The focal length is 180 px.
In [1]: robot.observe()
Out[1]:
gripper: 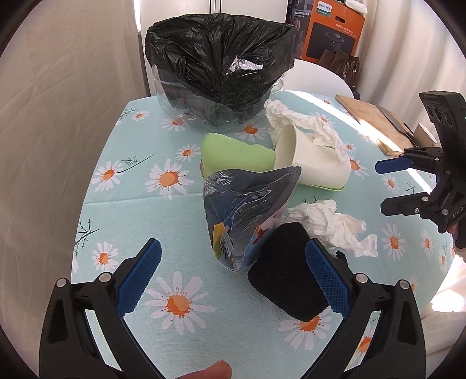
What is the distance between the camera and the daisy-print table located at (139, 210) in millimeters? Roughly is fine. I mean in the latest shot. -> 198
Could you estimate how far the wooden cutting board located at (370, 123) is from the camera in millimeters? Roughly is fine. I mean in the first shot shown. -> 348
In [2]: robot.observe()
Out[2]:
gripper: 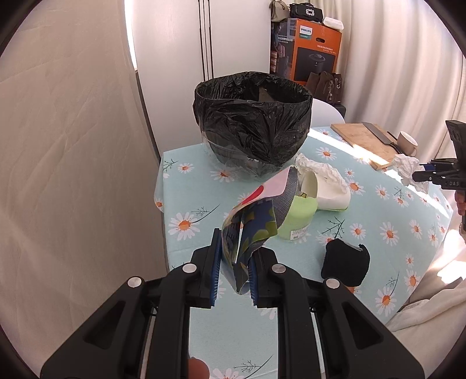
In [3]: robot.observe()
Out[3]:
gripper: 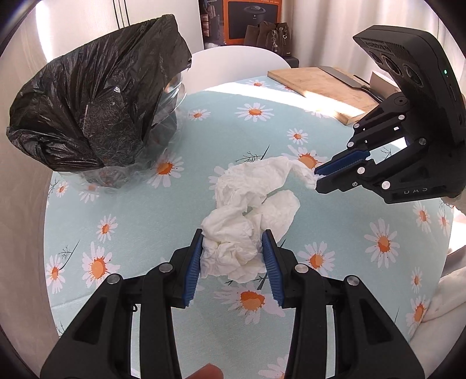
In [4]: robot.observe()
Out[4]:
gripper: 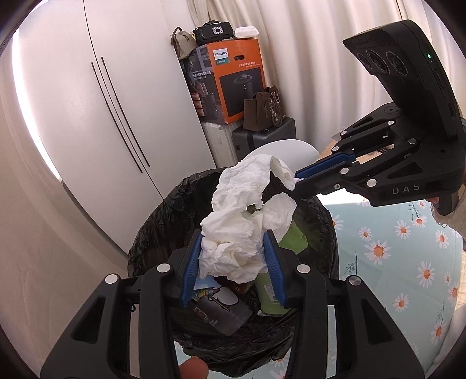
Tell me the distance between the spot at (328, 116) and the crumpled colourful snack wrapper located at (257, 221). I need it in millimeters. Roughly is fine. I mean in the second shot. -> 711
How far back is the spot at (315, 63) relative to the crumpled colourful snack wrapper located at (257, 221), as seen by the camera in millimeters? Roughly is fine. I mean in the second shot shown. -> 857
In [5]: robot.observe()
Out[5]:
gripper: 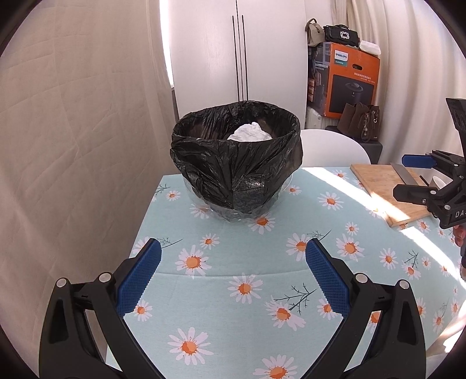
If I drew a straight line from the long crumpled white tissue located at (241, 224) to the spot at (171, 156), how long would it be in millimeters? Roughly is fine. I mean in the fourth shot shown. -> 1154
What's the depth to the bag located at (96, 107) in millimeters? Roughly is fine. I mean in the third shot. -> 103
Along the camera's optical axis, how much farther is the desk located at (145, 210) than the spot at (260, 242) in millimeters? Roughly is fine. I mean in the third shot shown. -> 86
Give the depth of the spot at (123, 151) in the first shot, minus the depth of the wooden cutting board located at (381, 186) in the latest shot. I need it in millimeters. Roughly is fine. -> -128
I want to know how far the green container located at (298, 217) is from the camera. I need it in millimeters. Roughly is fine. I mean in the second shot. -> 243
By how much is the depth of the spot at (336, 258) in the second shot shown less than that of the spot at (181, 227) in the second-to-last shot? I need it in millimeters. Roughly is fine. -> 56
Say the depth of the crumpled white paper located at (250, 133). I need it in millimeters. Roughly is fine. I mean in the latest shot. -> 343
